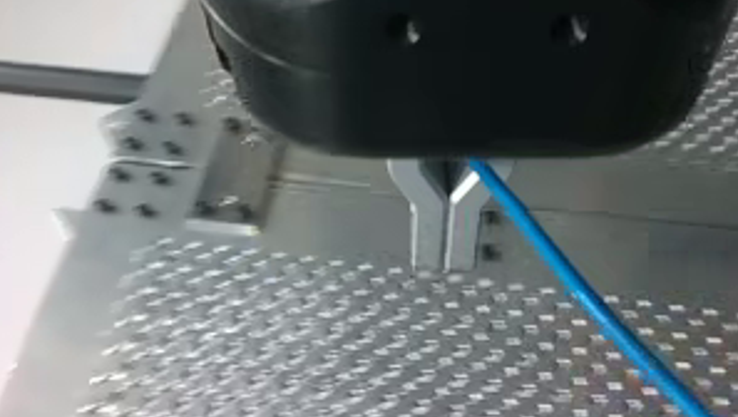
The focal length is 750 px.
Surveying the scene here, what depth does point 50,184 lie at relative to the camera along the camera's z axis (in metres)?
0.581

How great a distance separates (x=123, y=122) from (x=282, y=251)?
0.199m

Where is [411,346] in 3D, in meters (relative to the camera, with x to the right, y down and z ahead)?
(0.026, 0.085, 0.465)

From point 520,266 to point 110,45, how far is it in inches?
17.07

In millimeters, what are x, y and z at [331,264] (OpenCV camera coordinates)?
(-25, 38, 506)

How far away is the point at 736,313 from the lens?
1.531ft

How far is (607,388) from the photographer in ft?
1.449

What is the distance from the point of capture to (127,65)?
0.680m

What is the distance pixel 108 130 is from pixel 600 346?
0.413 metres

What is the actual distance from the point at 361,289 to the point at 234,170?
138mm

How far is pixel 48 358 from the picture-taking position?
0.474 m

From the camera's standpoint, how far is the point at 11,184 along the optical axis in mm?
583

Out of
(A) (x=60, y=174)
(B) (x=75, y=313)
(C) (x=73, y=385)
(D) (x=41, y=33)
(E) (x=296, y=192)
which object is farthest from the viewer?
(D) (x=41, y=33)

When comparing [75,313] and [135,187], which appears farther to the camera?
[135,187]

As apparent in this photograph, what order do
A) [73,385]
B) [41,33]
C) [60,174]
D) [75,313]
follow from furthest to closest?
[41,33] > [60,174] > [75,313] > [73,385]

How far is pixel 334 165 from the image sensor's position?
0.558 meters

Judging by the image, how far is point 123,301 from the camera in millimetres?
497

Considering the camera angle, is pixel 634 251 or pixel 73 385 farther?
pixel 634 251

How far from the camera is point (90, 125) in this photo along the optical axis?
620 mm

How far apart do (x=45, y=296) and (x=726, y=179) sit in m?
0.473

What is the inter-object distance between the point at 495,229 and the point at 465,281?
4.7 cm

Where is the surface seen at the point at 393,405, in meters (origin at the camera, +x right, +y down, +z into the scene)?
(0.015, 0.116, 0.443)

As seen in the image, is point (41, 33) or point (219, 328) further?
point (41, 33)
